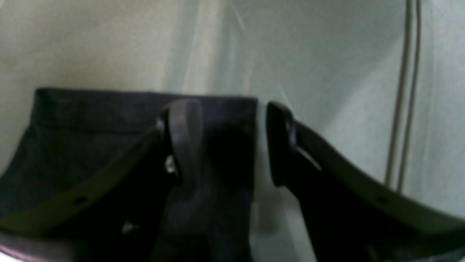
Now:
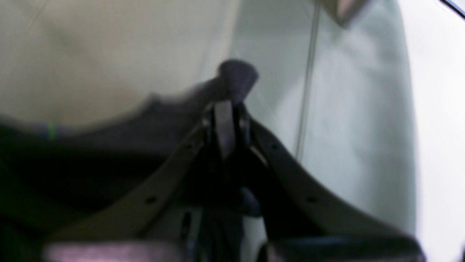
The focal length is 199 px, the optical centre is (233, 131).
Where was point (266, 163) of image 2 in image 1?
on the gripper
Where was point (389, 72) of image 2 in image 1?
out of view
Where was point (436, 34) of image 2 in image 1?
out of view
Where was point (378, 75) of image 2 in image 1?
out of view
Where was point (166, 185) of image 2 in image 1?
on the gripper
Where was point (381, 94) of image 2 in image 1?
out of view
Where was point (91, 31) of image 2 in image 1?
[25, 40]
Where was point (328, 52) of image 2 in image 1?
out of view
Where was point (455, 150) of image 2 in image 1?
out of view
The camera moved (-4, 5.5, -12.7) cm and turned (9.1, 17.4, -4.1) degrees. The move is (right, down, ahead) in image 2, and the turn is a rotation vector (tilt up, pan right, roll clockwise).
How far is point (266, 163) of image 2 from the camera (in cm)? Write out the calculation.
In image 1: it moves with the camera, so can't triangulate
Depth by eye ≈ 7.6 cm
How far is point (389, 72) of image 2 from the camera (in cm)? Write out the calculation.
In image 1: out of view, so can't triangulate
Depth by eye ≈ 31.1 cm
